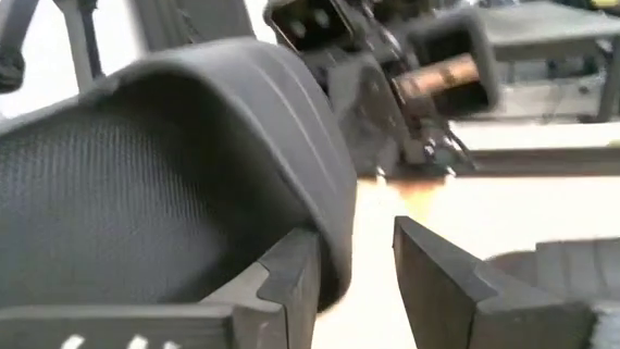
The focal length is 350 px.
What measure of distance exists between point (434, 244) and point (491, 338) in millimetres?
31

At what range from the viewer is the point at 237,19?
2.953 metres

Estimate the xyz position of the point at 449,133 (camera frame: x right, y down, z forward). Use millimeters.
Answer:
(249, -74, 615)

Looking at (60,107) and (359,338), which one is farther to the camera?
(359,338)

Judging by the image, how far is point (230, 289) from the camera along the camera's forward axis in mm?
64

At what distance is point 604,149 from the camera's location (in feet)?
1.736

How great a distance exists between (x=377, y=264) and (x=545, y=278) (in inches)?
7.02

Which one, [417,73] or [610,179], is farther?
[610,179]

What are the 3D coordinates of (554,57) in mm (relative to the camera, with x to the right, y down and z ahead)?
(542, -261, 746)

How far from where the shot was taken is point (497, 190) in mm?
508

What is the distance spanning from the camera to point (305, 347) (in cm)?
7.7

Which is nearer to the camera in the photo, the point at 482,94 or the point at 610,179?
the point at 482,94

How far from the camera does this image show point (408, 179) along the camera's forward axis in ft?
1.895

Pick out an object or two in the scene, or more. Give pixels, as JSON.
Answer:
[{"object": "strap", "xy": [214, 116]}]

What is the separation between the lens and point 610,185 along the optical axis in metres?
0.470

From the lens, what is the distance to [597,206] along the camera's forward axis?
0.439 m

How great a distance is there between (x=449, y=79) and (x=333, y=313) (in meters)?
0.273

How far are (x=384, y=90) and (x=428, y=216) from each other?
1.056ft
